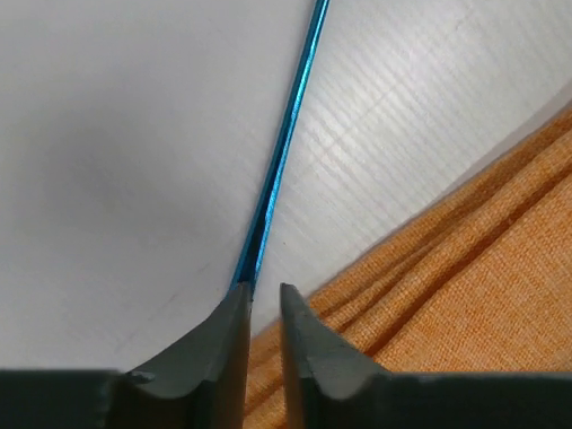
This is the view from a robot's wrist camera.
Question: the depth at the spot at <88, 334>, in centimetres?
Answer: About 18.1 cm.

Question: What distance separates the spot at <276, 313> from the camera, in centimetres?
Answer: Around 18.3 cm.

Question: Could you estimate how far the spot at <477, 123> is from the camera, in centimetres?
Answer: Close to 16.9 cm.

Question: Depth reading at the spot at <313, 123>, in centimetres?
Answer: Close to 16.5 cm.

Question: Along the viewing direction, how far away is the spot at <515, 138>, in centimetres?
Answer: About 17.1 cm.

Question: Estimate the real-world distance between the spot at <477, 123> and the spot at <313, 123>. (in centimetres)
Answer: Best guess: 6.1 cm.

